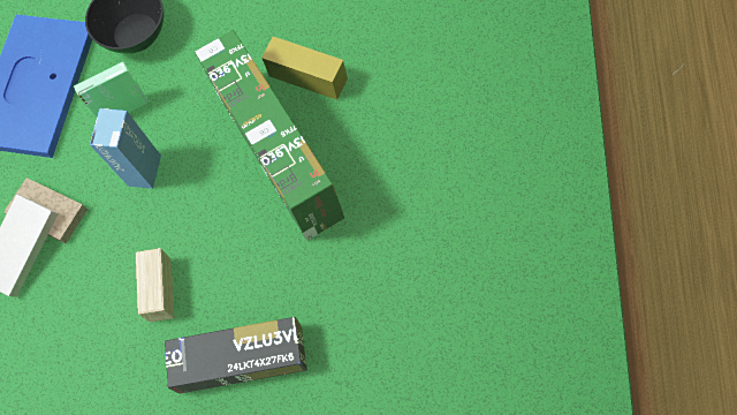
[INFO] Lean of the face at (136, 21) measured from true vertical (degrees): 90°
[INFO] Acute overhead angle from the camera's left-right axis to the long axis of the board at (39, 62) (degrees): 80°
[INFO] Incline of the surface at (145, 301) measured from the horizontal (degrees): 0°
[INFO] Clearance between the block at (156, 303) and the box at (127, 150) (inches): 3 inches
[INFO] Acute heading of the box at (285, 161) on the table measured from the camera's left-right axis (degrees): 59°
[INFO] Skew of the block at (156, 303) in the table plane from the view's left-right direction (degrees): 82°
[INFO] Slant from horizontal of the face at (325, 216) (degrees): 90°
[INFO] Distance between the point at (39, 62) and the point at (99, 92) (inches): 5 inches
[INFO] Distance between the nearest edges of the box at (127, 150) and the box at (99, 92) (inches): 2 inches
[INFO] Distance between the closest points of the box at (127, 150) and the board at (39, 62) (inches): 4 inches
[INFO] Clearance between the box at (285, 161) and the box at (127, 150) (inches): 3 inches
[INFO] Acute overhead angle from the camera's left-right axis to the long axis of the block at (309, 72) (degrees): 24°
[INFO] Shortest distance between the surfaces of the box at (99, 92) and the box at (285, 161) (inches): 3 inches
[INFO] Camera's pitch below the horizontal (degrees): 68°
